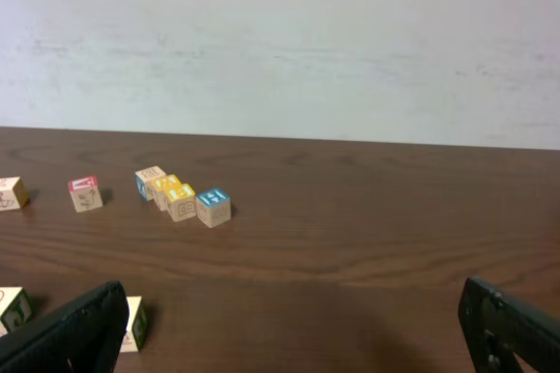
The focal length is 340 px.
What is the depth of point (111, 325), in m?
0.087
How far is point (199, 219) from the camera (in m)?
0.394
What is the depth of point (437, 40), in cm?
51.5
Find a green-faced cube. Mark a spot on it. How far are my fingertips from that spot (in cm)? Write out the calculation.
Where the fingertips would meet: at (285, 308), depth: about 9.5 cm
Green-faced cube: at (136, 330), depth: about 24.9 cm
Ahead = object depth - fingertip depth = 24.9 - 9.5 = 15.4 cm
Right of the fingertips: about -11.1 cm
Down from the fingertips: about 7.3 cm
Distance = sqrt(ahead^2 + right^2 + down^2) = sqrt(15.4^2 + (-11.1)^2 + 7.3^2) = 20.3 cm
